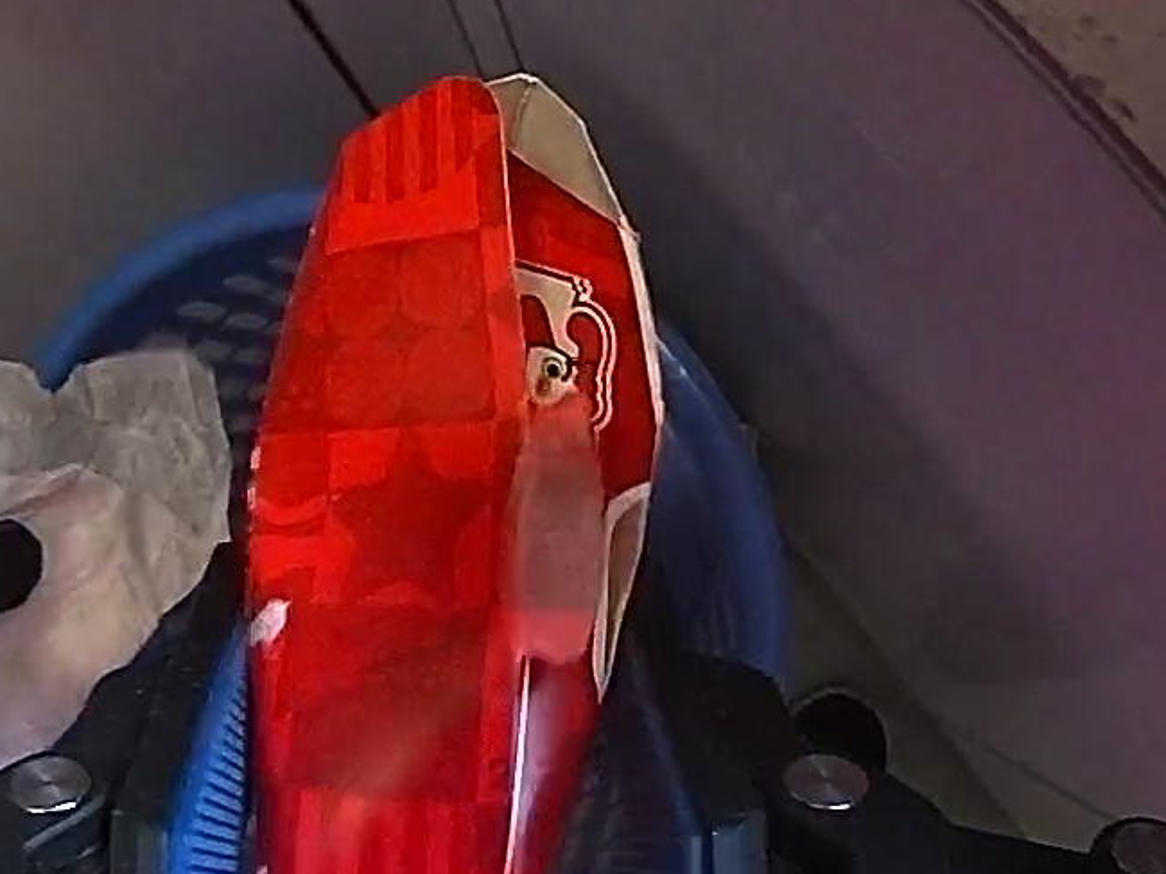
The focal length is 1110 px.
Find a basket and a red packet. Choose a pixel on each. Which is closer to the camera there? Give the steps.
Basket: at (216, 275), depth: about 33.0 cm
Red packet: at (454, 462), depth: about 10.2 cm
Depths: 10.2 < 33.0
Closer: red packet
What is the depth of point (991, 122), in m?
0.14
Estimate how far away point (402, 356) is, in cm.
10.9
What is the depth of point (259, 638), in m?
0.10
